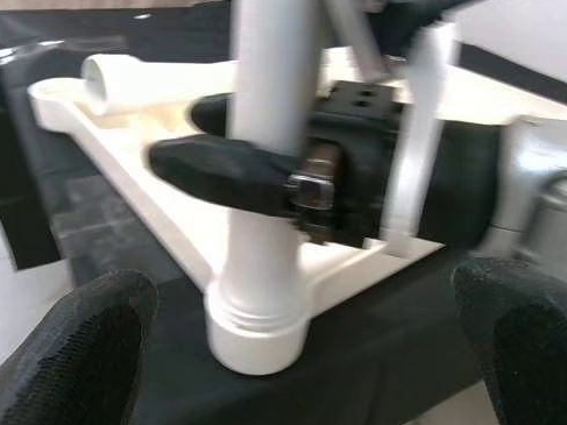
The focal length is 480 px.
In the actual world, point 370,266 is how far from point 160,231? Measure in millimeters. Tell me briefly.
Answer: Roughly 141 mm.
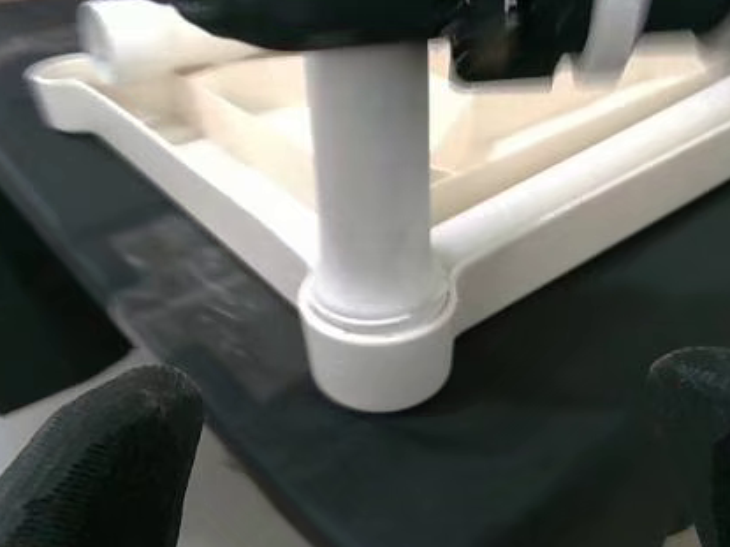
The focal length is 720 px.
In the actual world, point 495,303 is how far from point 511,257? Measure in millimeters. Tell me briefly.
Answer: Roughly 19 mm.
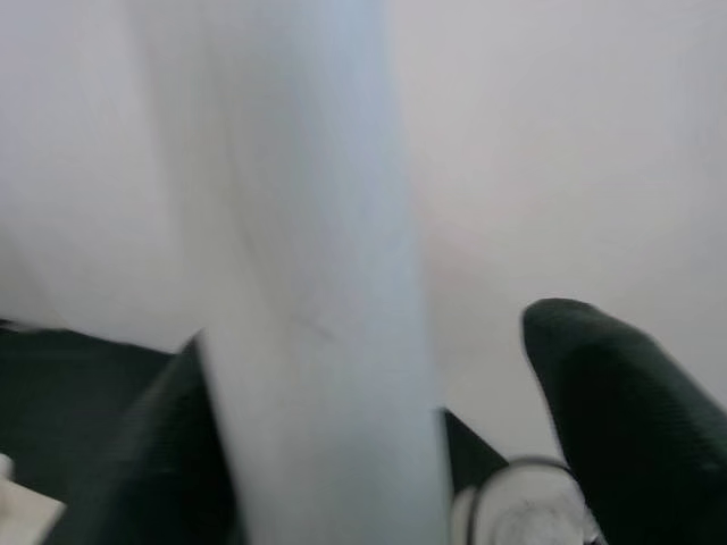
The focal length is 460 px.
In the actual world, point 194,380 is how far from point 558,363? Measure in millimeters. Tell me briefly.
Answer: Roughly 63 mm.
